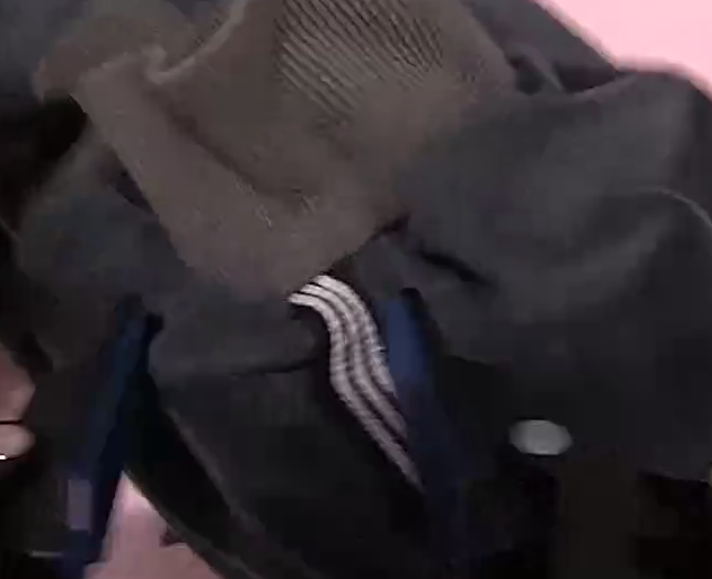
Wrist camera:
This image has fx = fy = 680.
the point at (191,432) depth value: 0.12 m
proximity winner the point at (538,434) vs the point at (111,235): The point at (538,434)
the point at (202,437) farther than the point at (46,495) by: 0.05 m
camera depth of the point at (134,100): 0.14 m
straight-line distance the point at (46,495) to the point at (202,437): 0.05 m
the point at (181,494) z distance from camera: 0.12 m
